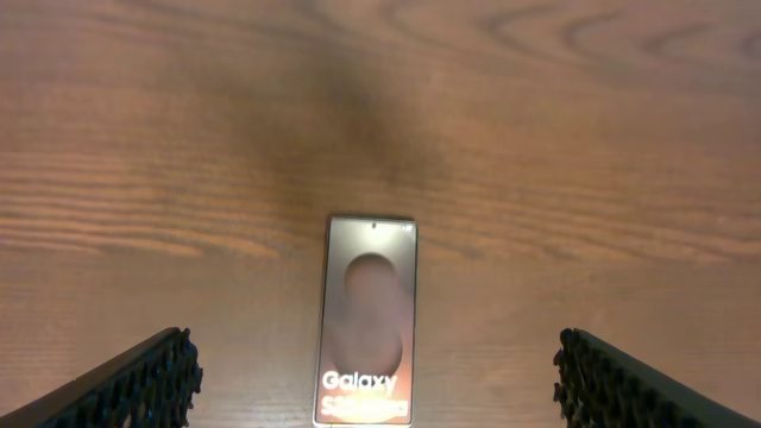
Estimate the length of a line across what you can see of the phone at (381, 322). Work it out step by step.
Actual size ~ 7.7 cm
Opposite edges: (321, 321), (414, 324)
Size in pixels = sqrt((414 - 321)**2 + (324 - 321)**2) = 93 px
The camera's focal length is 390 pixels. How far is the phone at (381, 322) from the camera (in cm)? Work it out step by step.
Distance = focal length * actual size / size in pixels = 390 * 7.7 / 93 = 32.3 cm
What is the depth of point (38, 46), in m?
0.330
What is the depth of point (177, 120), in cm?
33.5
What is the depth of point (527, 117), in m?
0.394
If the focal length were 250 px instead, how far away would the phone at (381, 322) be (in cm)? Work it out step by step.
Distance = focal length * actual size / size in pixels = 250 * 7.7 / 93 = 20.7 cm
